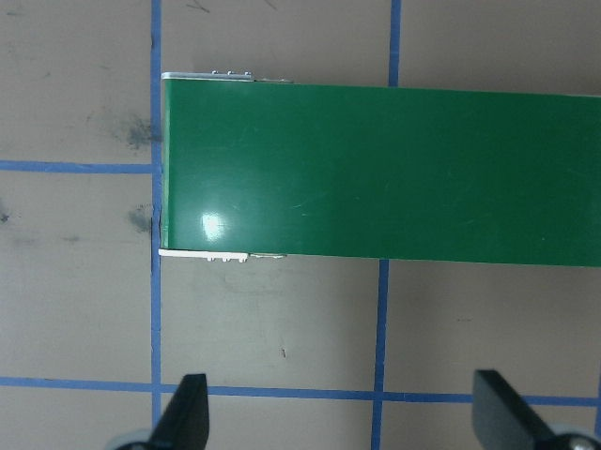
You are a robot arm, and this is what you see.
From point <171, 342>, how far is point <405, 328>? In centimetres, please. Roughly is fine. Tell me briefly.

The distance is about 25 centimeters.

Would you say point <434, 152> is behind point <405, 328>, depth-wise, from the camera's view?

no

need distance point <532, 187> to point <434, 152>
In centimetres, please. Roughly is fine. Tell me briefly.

About 9 centimeters, straight-line.

